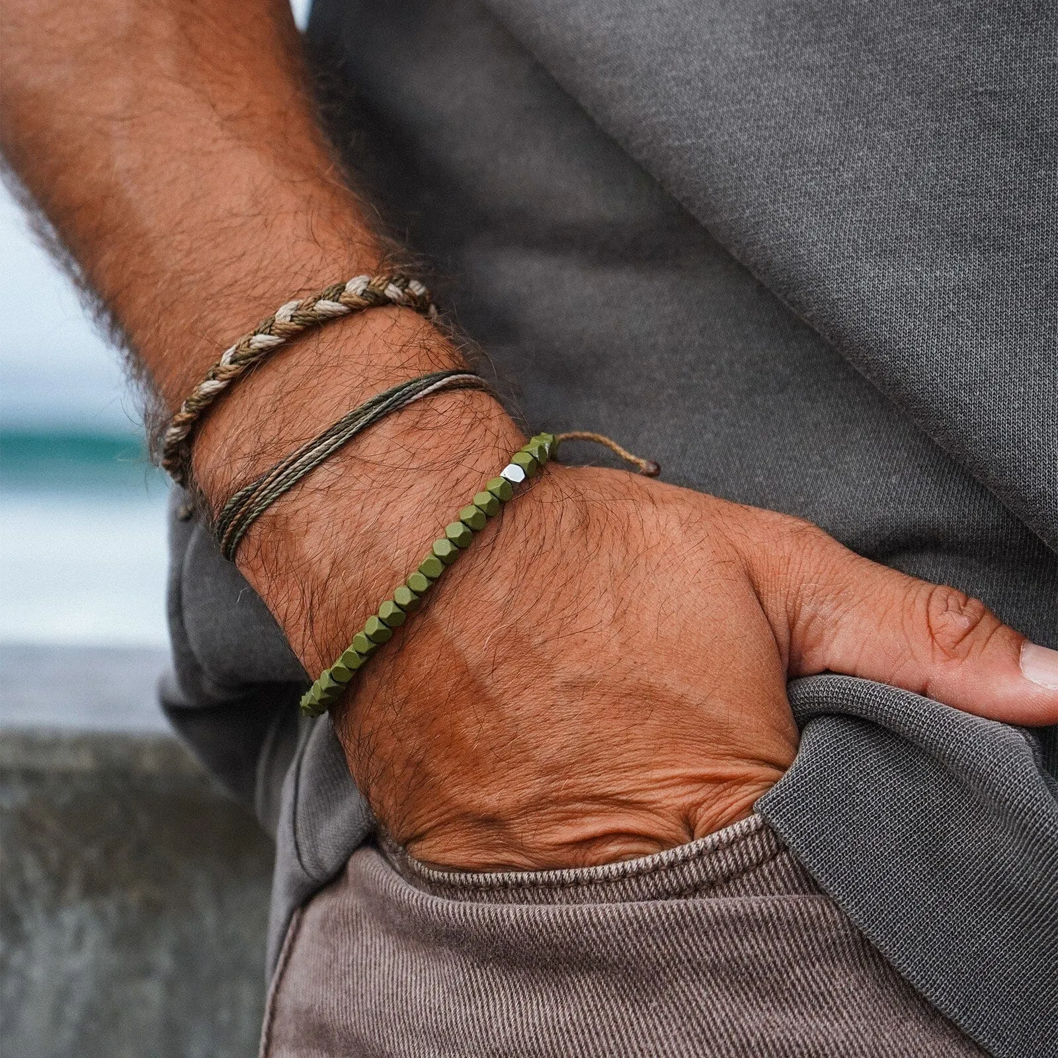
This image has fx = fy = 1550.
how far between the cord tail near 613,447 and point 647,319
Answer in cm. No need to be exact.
4 cm
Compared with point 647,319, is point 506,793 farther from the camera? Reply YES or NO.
NO
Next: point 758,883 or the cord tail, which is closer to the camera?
Point 758,883
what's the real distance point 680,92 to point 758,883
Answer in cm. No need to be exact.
15 cm
